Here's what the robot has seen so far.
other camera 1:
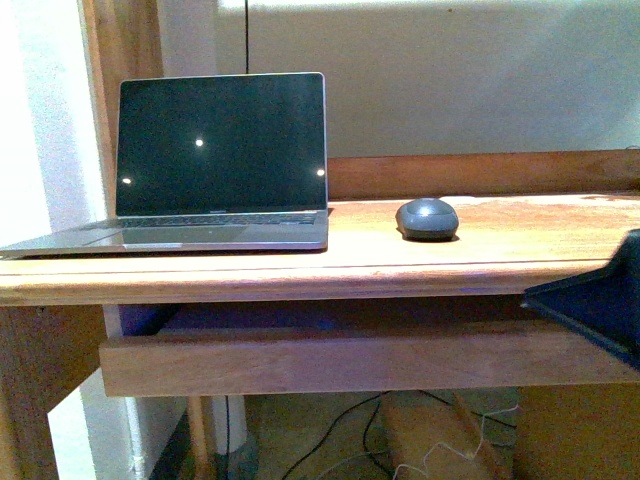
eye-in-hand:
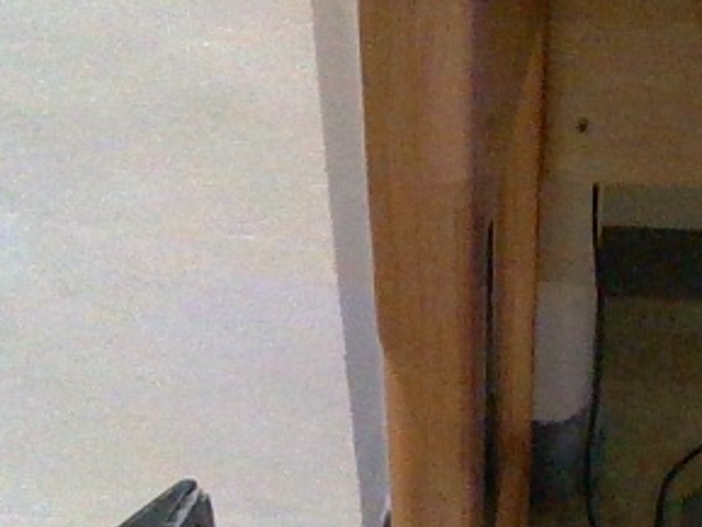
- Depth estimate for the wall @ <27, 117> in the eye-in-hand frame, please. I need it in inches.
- about 27.2 inches
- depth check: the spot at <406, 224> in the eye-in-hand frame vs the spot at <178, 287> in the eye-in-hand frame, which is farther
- the spot at <178, 287> in the eye-in-hand frame
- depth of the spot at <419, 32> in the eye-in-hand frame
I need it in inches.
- about 12.0 inches
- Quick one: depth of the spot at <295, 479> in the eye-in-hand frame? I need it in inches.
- about 31.6 inches
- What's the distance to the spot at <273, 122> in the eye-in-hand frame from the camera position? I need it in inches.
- about 25.6 inches
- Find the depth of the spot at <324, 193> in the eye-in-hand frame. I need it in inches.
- about 26.3 inches
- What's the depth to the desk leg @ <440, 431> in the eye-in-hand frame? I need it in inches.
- about 15.2 inches
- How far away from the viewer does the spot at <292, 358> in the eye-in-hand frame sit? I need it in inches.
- about 29.2 inches
